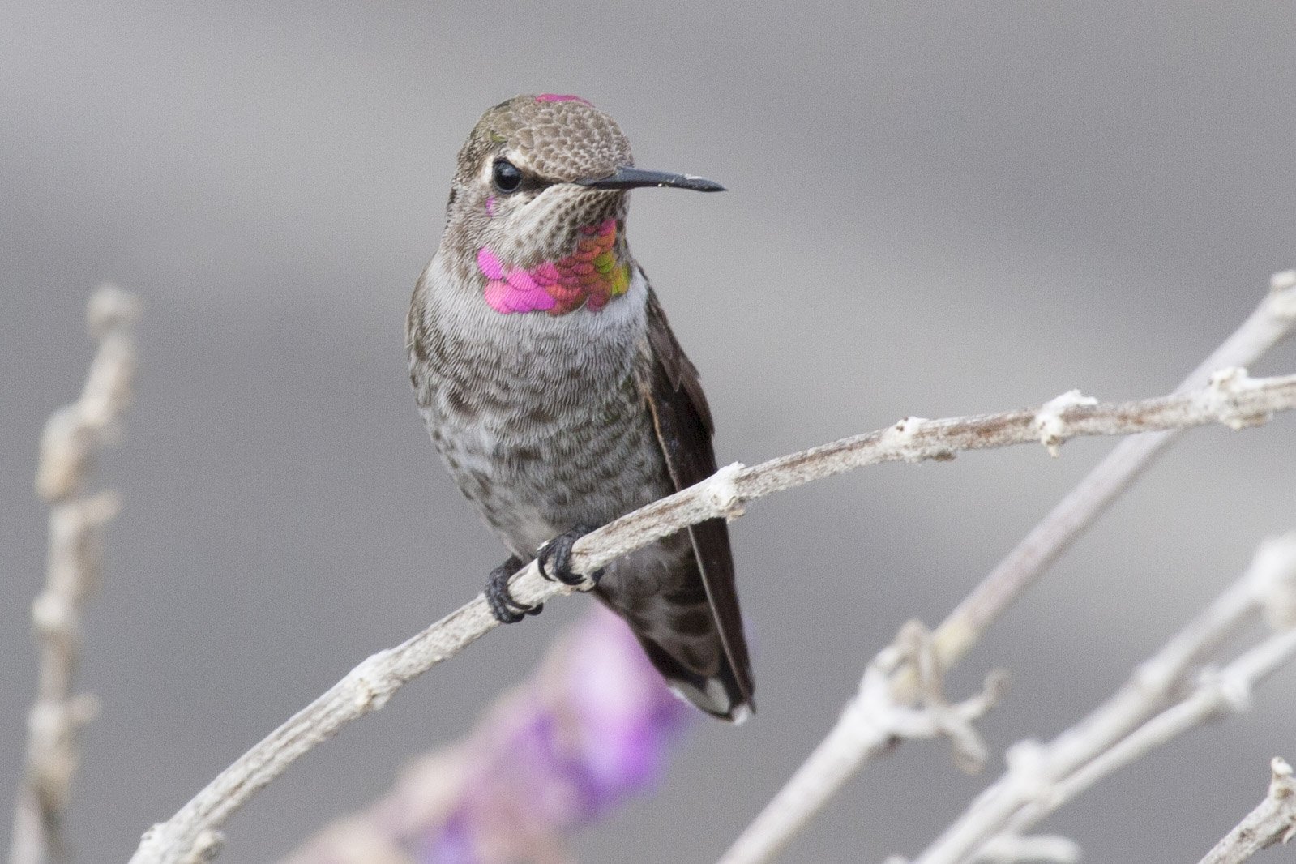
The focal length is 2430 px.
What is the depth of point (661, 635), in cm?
33.9
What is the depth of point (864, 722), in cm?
24.9
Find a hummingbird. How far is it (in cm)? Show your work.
Location: (571, 383)
Opposite edges: (489, 114), (696, 705)
Apparent size = √((696 − 489)² + (705 − 114)²) = 626 px
True size ≈ 7.6 cm
Depth = focal length × true size ÷ apparent size = 2430 × 7.6 ÷ 626 = 29.5 cm
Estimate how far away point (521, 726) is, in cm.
29.3
